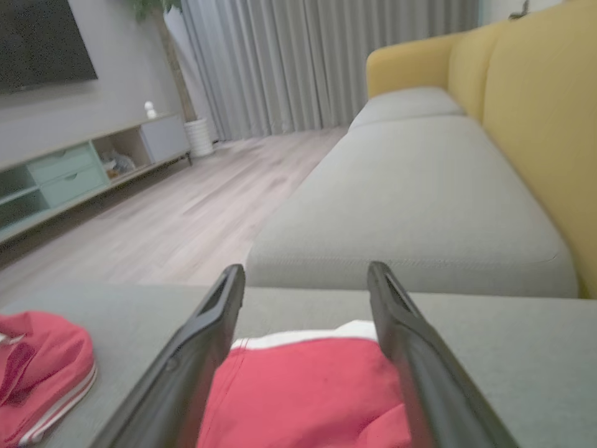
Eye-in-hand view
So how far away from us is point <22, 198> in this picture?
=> 1.90m
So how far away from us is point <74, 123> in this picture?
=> 2.35m
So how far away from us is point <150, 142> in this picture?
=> 2.57m
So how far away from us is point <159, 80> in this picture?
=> 3.14m
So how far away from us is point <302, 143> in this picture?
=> 3.04m
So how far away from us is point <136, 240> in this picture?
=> 1.63m
